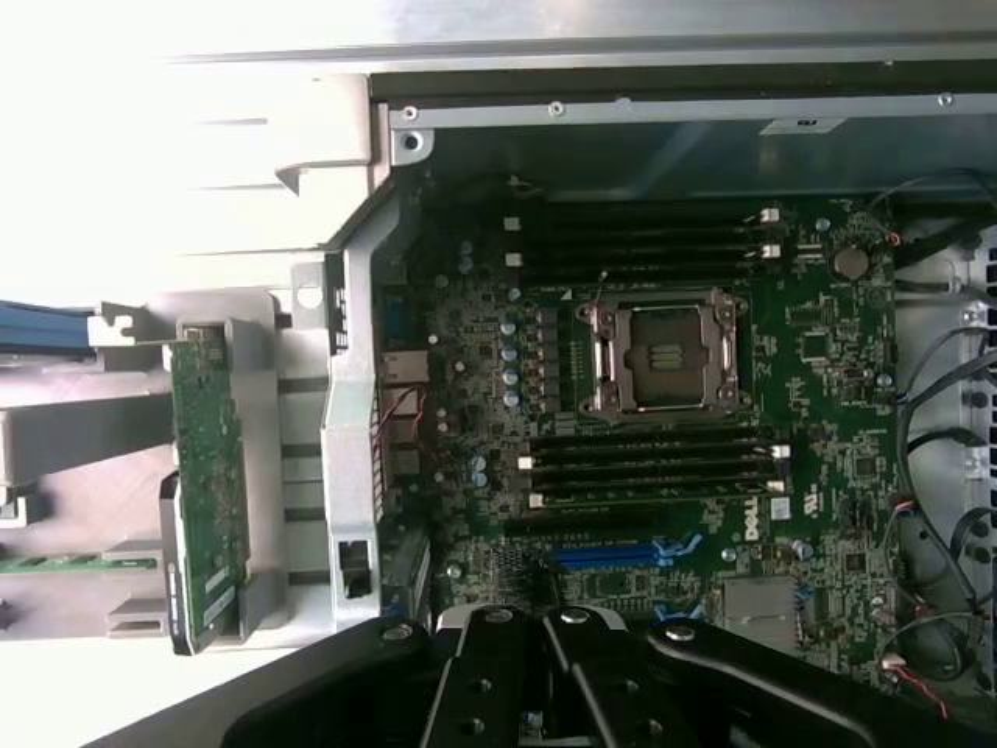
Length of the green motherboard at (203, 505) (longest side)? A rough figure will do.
0.16 m
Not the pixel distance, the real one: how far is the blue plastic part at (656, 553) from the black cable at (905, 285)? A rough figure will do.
0.23 m
